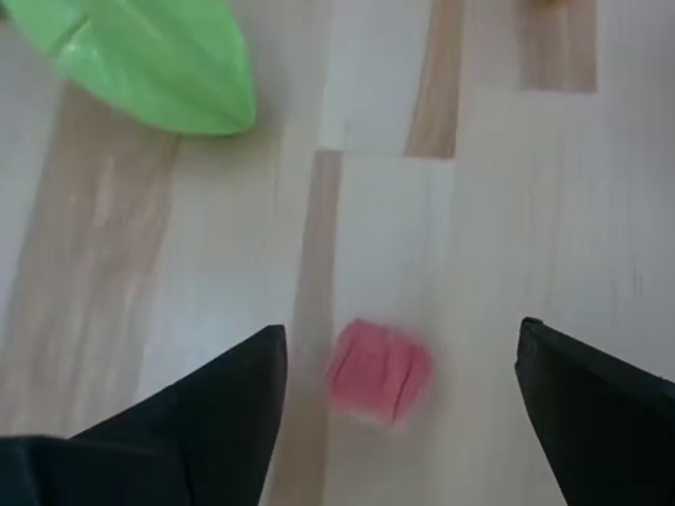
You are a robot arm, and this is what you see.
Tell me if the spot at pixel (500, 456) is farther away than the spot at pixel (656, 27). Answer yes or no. No
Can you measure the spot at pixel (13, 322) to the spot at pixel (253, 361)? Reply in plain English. About 108 millimeters apart.
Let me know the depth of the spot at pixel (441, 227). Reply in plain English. That's 143 millimeters.
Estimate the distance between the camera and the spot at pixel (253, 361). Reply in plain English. About 85 millimeters from the camera.
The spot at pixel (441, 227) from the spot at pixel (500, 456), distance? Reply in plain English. Straight line: 67 millimeters.
